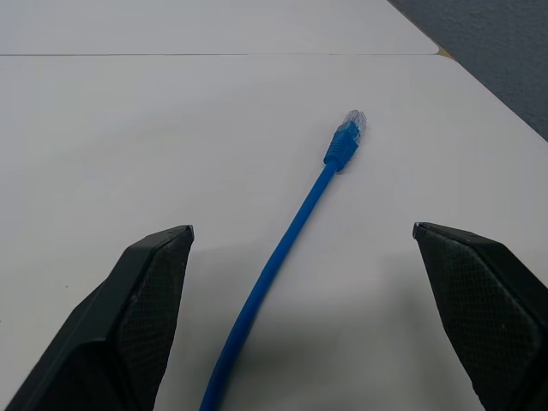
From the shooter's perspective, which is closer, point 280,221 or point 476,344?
point 476,344

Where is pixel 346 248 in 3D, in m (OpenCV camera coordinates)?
(0.027, 0.016, 0.129)

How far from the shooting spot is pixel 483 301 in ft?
0.229

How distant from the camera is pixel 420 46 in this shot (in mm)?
270

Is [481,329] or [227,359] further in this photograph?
[227,359]

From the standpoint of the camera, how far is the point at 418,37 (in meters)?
0.283

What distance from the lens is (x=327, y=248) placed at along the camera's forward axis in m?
0.128

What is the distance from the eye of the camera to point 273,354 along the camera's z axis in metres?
0.102

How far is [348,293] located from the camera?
0.384 feet

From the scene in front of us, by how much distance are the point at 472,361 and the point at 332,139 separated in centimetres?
11.8

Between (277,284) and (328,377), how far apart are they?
1.29 inches

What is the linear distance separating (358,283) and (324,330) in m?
0.021

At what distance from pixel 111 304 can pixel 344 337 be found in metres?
0.075

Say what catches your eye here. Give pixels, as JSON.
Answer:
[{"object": "short stiff blue cable", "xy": [284, 247]}]

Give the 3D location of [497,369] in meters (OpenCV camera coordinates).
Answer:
(0.044, 0.032, 0.066)

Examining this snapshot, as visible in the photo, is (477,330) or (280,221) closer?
(477,330)

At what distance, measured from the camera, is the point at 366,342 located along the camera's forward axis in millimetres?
107

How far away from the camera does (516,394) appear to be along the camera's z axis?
0.061 meters
